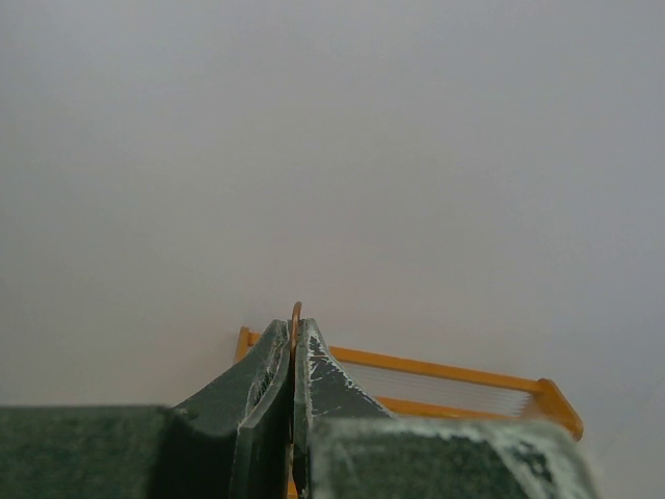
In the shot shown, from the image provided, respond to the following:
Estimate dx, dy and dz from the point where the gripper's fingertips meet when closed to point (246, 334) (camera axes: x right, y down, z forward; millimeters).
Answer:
(-108, 92, 470)

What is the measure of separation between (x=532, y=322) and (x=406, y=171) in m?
0.341

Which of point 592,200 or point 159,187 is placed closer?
point 159,187

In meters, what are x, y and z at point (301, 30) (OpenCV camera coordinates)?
(-0.034, -0.243, 0.495)

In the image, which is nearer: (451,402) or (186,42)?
(186,42)

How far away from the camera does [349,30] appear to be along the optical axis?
1.641 ft

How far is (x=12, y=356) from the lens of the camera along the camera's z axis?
0.649m

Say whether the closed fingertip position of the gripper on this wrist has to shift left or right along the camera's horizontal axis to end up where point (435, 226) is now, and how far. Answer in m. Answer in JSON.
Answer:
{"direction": "right", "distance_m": 0.154}

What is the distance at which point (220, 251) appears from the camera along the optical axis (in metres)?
0.604

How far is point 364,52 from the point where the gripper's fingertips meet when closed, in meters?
0.444

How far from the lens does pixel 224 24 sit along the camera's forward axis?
48.4 centimetres

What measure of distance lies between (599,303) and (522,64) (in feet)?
1.327

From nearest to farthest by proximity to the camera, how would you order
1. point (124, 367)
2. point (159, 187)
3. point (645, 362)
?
point (159, 187)
point (124, 367)
point (645, 362)

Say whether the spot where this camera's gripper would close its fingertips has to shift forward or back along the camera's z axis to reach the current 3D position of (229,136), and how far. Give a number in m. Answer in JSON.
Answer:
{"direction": "forward", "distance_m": 0.390}

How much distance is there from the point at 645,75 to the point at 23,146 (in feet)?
2.503

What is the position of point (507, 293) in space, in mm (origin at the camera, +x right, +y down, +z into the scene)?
(266, 67, 687)

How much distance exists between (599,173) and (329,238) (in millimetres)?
375

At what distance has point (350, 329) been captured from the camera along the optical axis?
0.684 m

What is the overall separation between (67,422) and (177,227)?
583 mm

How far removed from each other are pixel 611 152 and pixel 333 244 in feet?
1.278

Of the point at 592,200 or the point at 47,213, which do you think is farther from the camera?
the point at 592,200

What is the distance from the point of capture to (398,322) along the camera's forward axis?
688 millimetres

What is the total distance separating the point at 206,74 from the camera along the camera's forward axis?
0.505m

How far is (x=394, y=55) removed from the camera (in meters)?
0.516

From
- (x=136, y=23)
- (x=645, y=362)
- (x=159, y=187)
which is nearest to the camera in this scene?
(x=136, y=23)

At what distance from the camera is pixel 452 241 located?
0.635 m

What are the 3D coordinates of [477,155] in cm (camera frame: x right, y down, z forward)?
(18.6, -12.1, 58.0)
